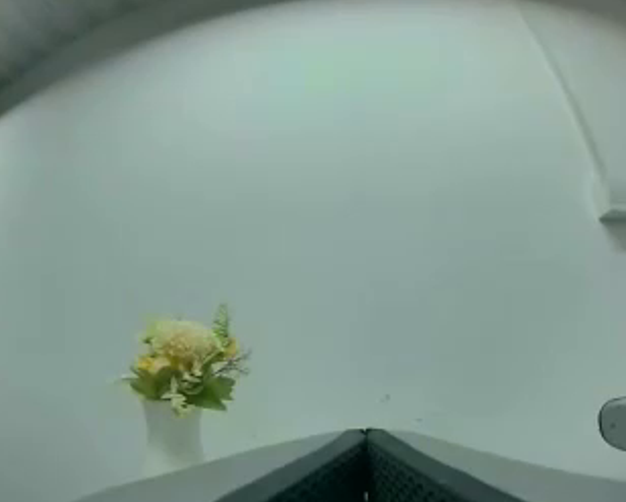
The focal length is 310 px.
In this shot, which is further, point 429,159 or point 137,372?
point 429,159

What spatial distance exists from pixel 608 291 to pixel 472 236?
0.307m

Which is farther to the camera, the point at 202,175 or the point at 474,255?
the point at 202,175

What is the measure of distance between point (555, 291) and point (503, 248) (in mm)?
133

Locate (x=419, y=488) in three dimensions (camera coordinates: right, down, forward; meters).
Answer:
(0.027, 0.065, 0.066)

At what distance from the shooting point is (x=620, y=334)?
0.397 m

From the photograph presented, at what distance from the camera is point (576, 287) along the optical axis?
17.79 inches

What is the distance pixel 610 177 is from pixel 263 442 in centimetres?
88.1

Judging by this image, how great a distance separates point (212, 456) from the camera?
516 mm

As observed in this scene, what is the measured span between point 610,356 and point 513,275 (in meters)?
0.258

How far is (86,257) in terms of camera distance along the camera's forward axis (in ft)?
2.514

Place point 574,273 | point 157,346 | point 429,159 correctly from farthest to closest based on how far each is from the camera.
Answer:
1. point 429,159
2. point 574,273
3. point 157,346

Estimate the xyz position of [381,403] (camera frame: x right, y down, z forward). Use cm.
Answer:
(11.3, 26.4, 48.0)

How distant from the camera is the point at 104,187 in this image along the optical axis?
2.736 ft

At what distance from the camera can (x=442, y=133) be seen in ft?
2.070

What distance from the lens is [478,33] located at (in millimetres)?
728

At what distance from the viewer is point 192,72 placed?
0.920 m

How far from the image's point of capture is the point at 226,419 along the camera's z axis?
53.5cm

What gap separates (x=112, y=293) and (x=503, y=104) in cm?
104.5

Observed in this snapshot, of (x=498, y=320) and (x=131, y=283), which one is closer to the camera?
(x=498, y=320)

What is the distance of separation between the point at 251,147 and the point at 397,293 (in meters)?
0.489

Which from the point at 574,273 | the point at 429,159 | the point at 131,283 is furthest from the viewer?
the point at 131,283

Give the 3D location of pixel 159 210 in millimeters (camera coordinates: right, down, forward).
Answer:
(-380, -104, 743)
